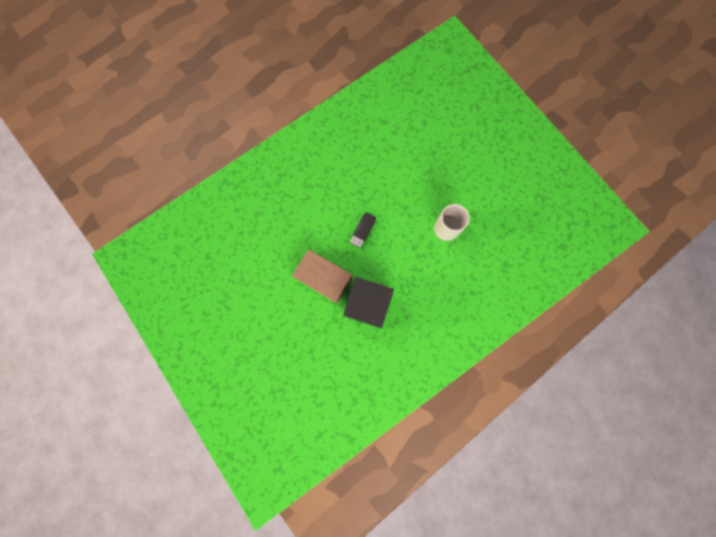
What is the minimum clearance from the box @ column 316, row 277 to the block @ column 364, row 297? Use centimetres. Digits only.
0.7
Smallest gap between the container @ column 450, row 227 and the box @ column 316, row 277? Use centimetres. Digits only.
11.4
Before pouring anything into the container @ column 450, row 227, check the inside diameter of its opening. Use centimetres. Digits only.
2.8
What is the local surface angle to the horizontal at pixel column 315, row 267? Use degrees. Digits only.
0
